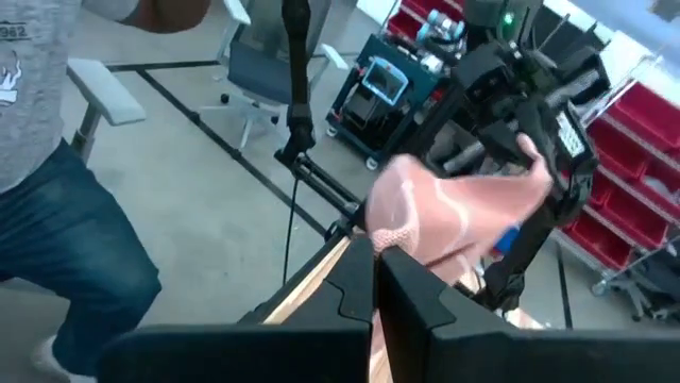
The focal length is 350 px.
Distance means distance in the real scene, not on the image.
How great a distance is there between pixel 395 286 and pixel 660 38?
3.857 metres

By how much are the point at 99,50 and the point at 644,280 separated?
15.957 feet

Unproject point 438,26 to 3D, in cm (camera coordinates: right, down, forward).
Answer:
(70.8, -121.0, 246.4)

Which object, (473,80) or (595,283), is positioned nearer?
(473,80)

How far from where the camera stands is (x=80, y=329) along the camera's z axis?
0.840 m

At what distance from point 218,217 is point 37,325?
80.1cm

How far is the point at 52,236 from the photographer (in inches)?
27.06

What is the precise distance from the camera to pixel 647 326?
10.717 feet

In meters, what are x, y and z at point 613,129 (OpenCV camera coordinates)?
(2.408, -0.569, 2.991)

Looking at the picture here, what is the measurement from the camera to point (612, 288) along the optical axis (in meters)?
3.434

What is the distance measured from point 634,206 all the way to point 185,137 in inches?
149.54

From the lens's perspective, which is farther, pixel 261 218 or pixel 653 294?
pixel 653 294

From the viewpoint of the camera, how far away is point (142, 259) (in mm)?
794

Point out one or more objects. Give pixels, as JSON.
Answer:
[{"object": "person", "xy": [53, 160]}]

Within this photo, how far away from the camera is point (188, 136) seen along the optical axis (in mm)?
2043

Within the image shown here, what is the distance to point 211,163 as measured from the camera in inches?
78.35

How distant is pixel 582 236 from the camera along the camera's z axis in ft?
10.845

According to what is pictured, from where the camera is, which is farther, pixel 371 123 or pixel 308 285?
pixel 371 123
